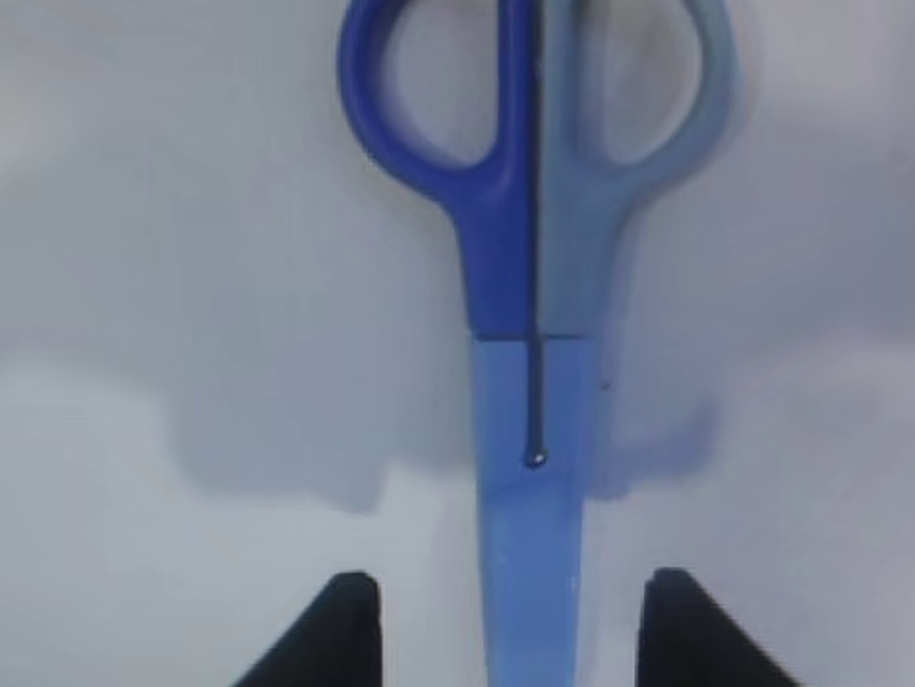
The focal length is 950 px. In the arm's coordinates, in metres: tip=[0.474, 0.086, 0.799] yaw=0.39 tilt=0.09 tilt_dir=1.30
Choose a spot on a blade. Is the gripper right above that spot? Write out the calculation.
Blade: at (529, 506)
Spot straight below the gripper: (499, 537)
Error right in the picture ~ 0.004 m
Error up in the picture ~ 0.005 m
Picture right, in the arm's axes = (cos(yaw), sin(yaw)) = (cos(0.39), sin(0.39)) = (0.925, 0.380)
Picture up, in the arm's axes = (-sin(yaw), cos(yaw)) = (-0.380, 0.925)
Move = error right * picture right + error up * picture up = 0.004 * (0.925, 0.380) + 0.005 * (-0.380, 0.925) = (0.002, 0.006) m
New position = tip + move = (0.474, 0.086) + (0.002, 0.006) = (0.476, 0.092) m
Length of the move = sqrt(0.002**2 + 0.006**2) = 0.006 m
Lined up (within 0.02 m)? 0.006 < 0.02, so yes
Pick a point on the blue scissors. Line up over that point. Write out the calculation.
Blue scissors: at (542, 206)
Spot straight below the gripper: (499, 537)
Error right in the picture ~ 0.006 m
Error up in the picture ~ 0.051 m
Picture right, in the arm's axes = (cos(yaw), sin(yaw)) = (cos(0.39), sin(0.39)) = (0.925, 0.380)
Picture up, in the arm's axes = (-sin(yaw), cos(yaw)) = (-0.380, 0.925)
Move = error right * picture right + error up * picture up = 0.006 * (0.925, 0.380) + 0.051 * (-0.380, 0.925) = (-0.014, 0.049) m
New position = tip + move = (0.474, 0.086) + (-0.014, 0.049) = (0.460, 0.135) m
Length of the move = sqrt((-0.014)**2 + 0.049**2) = 0.051 m
Lined up to begin with (within 0.02 m)? 0.051 >= 0.02, so no
